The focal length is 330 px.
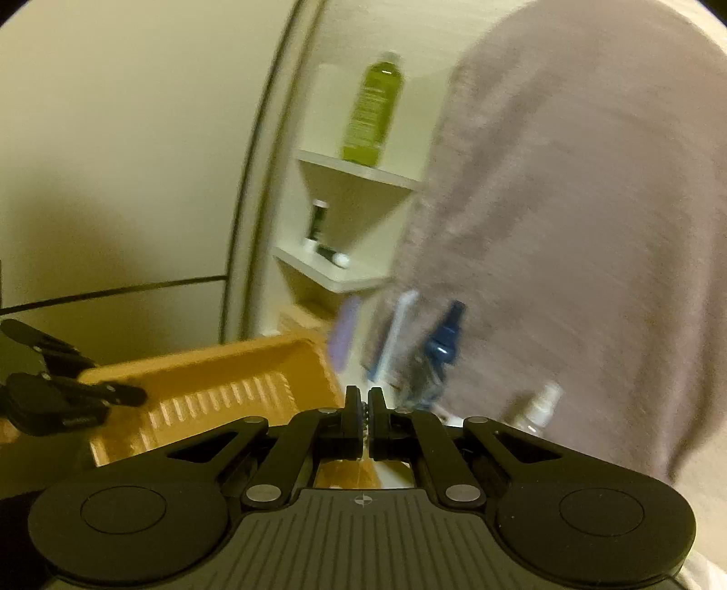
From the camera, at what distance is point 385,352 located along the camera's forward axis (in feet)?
1.279

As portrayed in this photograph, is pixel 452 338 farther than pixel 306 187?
No

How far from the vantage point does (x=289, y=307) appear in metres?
0.495

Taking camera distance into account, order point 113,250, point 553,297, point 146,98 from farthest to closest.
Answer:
1. point 113,250
2. point 146,98
3. point 553,297

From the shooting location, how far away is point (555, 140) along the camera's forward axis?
0.271m

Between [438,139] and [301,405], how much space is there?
360 millimetres

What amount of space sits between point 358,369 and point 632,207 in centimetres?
39.4

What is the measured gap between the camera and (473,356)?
14.62 inches

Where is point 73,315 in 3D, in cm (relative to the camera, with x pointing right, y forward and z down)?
(-46.2, 39.5, 0.4)

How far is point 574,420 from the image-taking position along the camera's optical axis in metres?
0.302

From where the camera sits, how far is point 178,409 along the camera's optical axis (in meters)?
0.311

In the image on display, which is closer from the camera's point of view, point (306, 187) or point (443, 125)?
point (443, 125)

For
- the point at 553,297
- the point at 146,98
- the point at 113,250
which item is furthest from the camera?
the point at 113,250

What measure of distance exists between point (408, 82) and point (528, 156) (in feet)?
0.630

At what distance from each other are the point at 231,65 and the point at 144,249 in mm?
325

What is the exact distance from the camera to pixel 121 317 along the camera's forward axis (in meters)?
0.469

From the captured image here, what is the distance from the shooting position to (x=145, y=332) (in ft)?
1.697

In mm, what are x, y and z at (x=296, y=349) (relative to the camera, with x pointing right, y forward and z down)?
(-78, 394, 44)

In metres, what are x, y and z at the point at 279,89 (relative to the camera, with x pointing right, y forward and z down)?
(-0.141, 0.470, -0.377)

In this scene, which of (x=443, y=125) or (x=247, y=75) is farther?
(x=247, y=75)

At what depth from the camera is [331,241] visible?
497mm

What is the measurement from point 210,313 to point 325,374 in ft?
1.145

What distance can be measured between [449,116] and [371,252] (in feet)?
0.680
